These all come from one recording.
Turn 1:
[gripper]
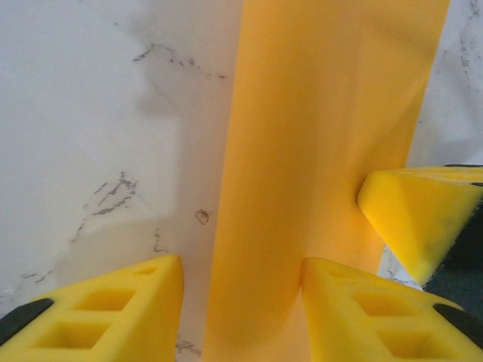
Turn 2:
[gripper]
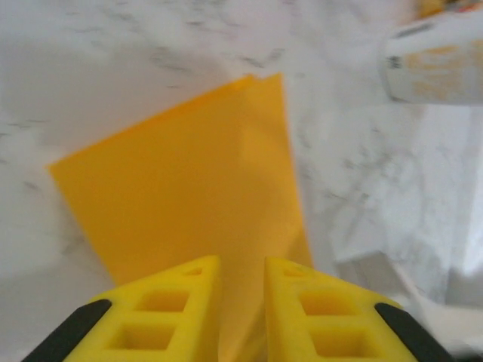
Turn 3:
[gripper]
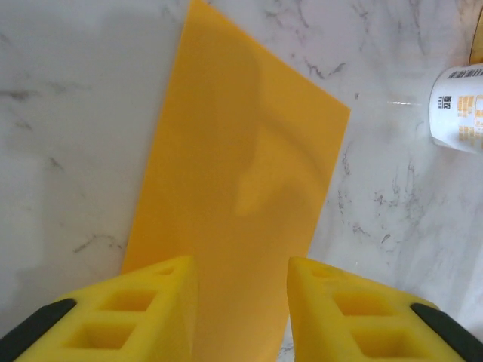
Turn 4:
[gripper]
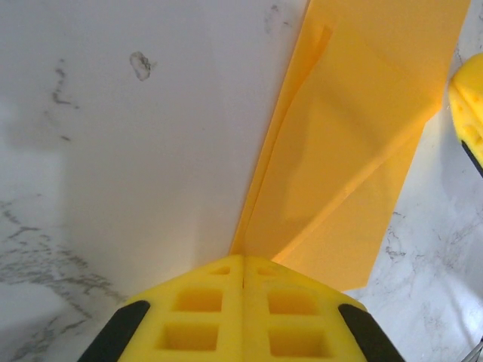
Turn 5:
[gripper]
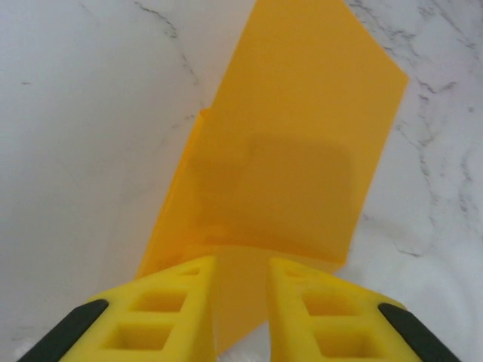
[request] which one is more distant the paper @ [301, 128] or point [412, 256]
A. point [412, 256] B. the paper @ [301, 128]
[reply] A.
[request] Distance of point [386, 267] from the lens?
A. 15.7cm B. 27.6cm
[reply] A.
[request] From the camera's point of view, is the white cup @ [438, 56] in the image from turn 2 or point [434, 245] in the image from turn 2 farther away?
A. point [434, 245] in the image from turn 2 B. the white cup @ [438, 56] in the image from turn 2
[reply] A.
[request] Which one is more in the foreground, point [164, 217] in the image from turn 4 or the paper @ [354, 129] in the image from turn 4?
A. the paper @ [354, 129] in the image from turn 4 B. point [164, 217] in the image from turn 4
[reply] B.
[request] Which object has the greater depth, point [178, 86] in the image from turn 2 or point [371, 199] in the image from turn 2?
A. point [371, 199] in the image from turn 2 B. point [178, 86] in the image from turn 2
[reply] A.
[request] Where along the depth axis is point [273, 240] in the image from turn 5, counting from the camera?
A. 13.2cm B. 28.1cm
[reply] A.
